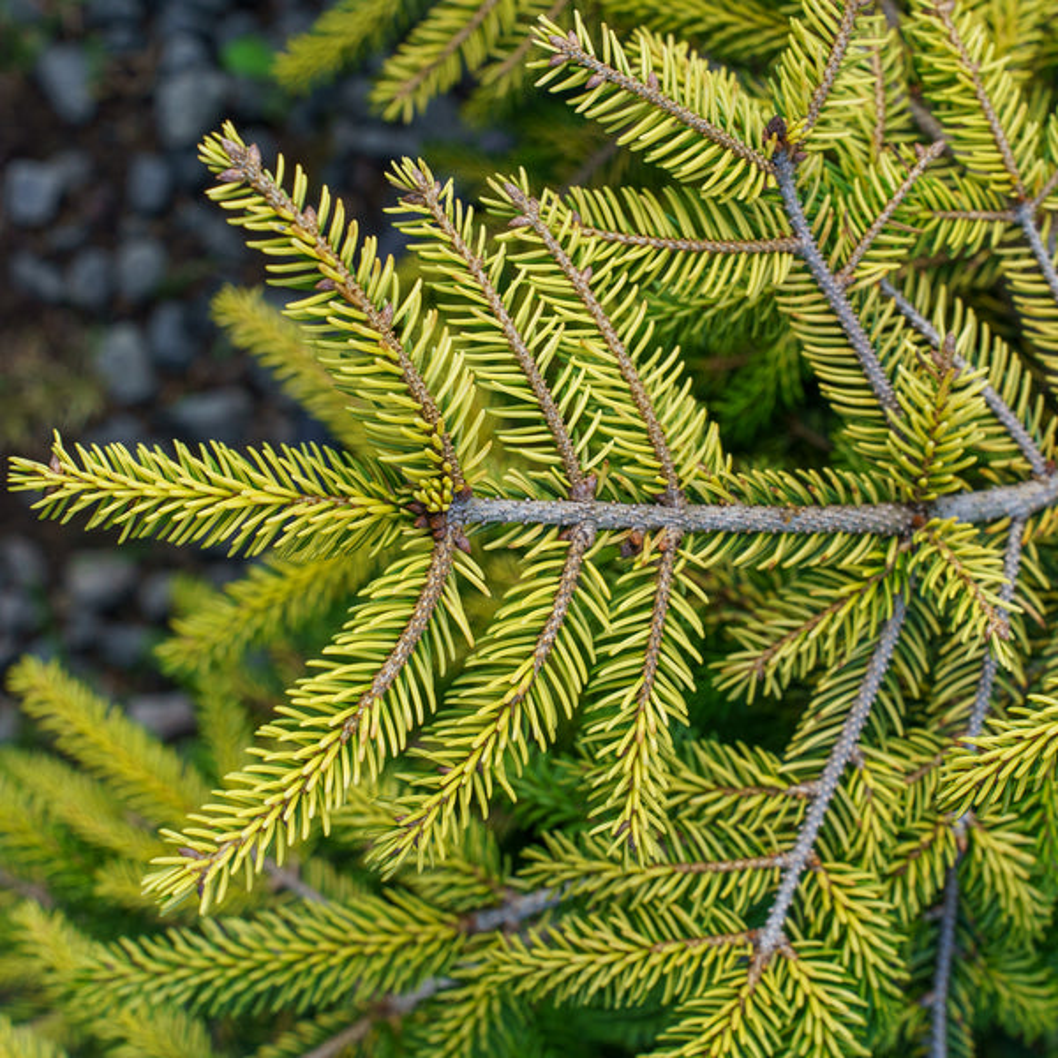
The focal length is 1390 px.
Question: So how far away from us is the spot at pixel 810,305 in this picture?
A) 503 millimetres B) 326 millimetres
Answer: B)

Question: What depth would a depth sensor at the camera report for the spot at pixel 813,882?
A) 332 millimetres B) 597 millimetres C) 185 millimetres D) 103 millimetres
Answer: A)

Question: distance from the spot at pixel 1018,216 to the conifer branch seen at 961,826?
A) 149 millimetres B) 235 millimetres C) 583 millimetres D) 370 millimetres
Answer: A)

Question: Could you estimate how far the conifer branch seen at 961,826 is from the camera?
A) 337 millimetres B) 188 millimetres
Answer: A)

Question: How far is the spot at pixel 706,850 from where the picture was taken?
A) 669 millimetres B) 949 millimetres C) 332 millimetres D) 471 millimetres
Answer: C)

